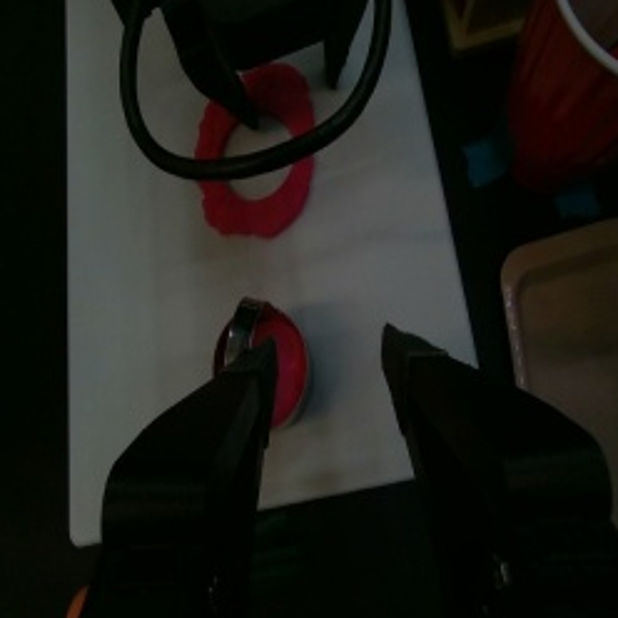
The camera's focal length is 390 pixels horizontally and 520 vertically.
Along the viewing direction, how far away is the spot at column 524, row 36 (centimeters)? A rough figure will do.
Depth: 20cm.
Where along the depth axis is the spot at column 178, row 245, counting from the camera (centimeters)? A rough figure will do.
The camera is 27cm from the spot at column 178, row 245.
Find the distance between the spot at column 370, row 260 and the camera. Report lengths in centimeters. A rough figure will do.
25cm from the camera.
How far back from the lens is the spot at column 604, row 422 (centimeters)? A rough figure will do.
Maybe 22cm.
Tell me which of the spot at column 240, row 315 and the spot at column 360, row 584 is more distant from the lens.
Farther: the spot at column 360, row 584
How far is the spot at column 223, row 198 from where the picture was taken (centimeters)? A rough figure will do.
Roughly 27cm from the viewpoint.
